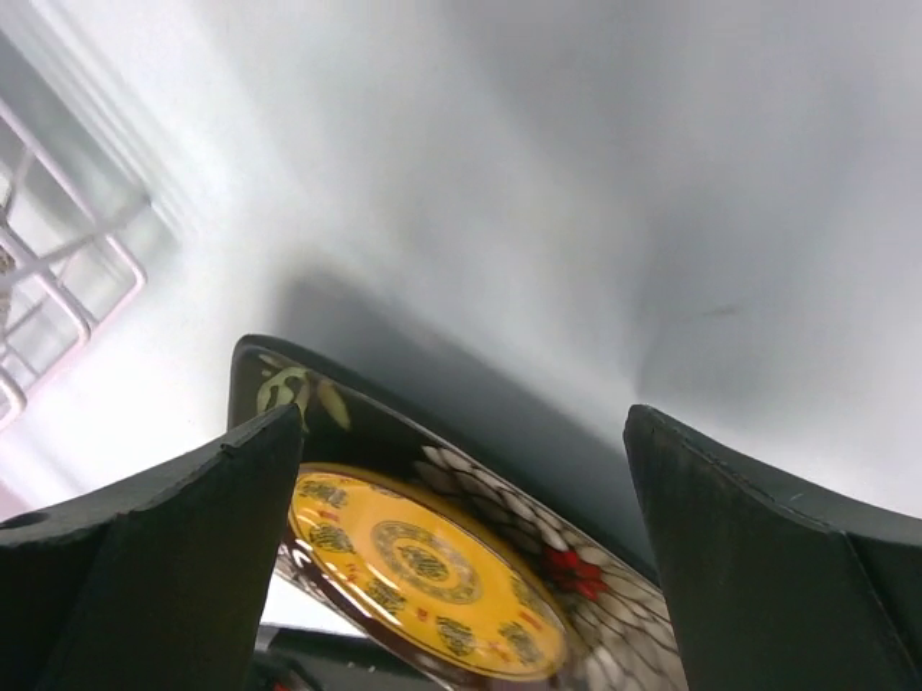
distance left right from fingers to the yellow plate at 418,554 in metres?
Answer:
Left: 0.021 metres.
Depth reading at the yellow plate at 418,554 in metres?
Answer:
Around 0.242 metres.
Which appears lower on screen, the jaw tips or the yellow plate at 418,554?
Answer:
The yellow plate at 418,554.
